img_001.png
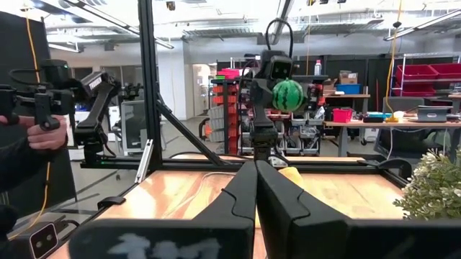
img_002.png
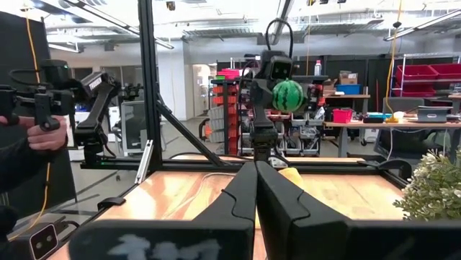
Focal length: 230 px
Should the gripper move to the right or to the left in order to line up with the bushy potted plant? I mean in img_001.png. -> right
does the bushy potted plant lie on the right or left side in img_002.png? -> right
